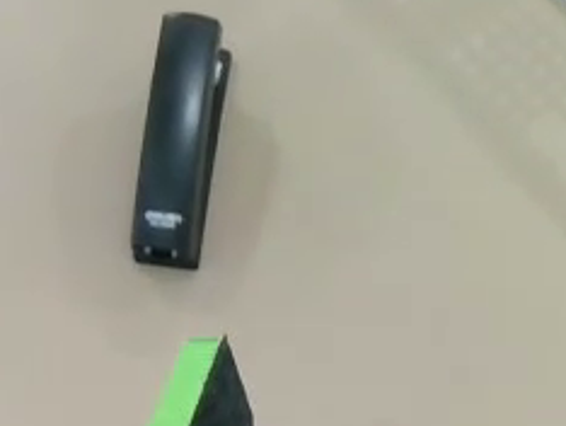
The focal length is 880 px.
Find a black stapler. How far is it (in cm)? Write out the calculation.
Position in the image: (194, 64)
Endpoints: (159, 265), (201, 14)
Apparent size = √((201 − 159)² + (265 − 14)²) = 254 px
Physical size ≈ 12.0 cm
Distance from the camera = focal length × physical size ÷ apparent size = 880 × 12.0 ÷ 254 = 41.6 cm
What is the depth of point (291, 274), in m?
0.426
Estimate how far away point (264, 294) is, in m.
0.419
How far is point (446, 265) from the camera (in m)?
0.440
